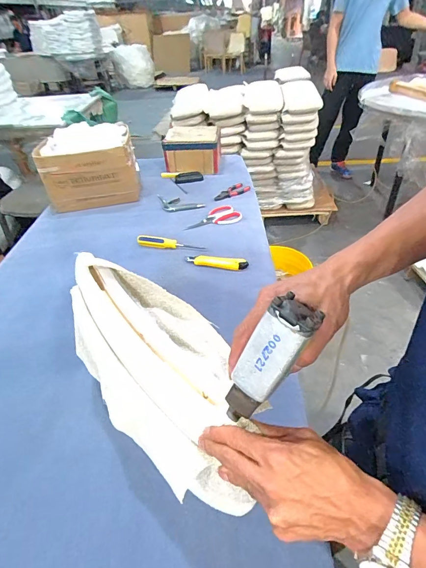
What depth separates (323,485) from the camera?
26.7cm

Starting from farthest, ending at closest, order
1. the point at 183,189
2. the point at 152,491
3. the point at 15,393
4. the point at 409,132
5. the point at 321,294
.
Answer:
the point at 409,132 > the point at 183,189 > the point at 15,393 > the point at 152,491 > the point at 321,294

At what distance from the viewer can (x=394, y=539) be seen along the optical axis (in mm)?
235

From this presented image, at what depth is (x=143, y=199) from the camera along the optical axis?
1.191 m

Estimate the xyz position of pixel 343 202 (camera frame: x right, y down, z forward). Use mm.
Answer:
(1014, -636, 2556)

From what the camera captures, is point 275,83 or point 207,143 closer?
point 207,143

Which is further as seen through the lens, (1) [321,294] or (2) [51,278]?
(2) [51,278]

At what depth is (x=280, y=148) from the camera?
2.132 m

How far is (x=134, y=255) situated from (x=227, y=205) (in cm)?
38.5

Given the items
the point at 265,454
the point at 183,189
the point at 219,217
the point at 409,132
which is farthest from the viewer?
the point at 409,132

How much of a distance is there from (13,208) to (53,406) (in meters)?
1.903

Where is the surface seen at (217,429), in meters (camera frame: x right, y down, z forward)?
(0.005, 0.144, 0.323)

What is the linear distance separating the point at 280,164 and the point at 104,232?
154.3cm

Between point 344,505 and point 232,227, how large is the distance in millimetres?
840

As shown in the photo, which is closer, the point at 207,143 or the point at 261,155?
the point at 207,143

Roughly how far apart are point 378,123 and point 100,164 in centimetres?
217.6

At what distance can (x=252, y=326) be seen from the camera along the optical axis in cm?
31.1

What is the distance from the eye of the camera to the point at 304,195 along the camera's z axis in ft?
7.791

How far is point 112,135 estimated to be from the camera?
3.923 ft

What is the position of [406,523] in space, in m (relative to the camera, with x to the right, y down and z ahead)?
(0.140, 0.174, 0.238)

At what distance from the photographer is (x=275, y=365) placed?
277 mm

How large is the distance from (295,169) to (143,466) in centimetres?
215.2

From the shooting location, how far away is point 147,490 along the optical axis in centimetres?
45.8
